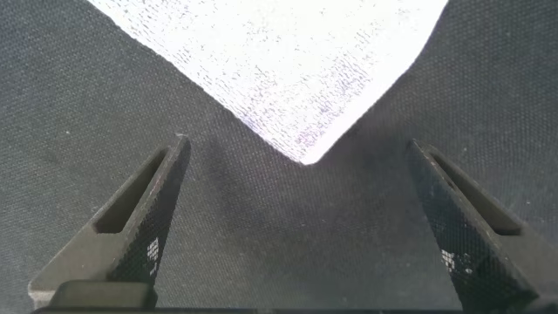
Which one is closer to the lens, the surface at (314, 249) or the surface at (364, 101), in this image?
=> the surface at (364, 101)
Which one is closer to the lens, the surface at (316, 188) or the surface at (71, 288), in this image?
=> the surface at (71, 288)
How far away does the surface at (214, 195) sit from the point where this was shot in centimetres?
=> ~15.5 centimetres
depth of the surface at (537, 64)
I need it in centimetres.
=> ~12.8 centimetres
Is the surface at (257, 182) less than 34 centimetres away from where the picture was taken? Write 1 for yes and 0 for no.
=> 1
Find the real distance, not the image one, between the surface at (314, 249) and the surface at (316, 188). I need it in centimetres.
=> ~4.0 centimetres
